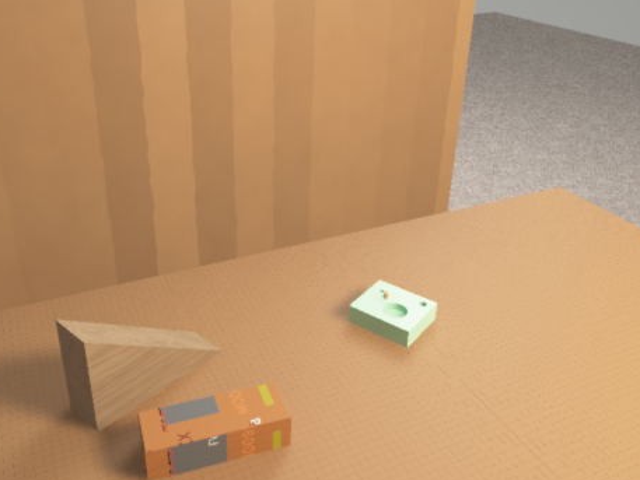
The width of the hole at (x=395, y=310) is 32 millimetres.
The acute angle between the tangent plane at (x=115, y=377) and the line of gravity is 0 deg.
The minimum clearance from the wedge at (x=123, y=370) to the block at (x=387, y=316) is 167 millimetres.
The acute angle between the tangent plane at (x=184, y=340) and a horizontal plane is 33 deg.
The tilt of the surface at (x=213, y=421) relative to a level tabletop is 0 deg.
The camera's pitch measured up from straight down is 60 deg.
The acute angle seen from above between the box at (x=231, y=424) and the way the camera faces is 67 deg.
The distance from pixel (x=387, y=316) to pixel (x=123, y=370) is 322 millimetres.
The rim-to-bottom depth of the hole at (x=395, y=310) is 10 millimetres.
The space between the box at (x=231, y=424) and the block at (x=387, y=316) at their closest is 178 millimetres.
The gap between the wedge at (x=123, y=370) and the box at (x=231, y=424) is 41 millimetres.
